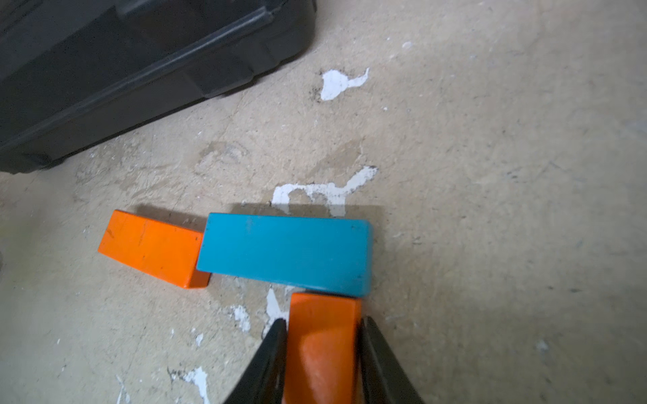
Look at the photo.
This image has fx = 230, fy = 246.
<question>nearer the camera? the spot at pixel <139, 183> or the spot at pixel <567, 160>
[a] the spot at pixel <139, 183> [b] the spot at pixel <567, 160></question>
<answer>[b]</answer>
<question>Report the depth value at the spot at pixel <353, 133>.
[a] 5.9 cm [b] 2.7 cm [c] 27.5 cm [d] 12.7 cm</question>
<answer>[d]</answer>
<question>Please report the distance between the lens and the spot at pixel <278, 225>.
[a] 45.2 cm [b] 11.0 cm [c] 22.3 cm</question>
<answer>[b]</answer>
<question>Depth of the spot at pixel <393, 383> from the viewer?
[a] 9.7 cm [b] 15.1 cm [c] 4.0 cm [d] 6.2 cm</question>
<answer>[d]</answer>
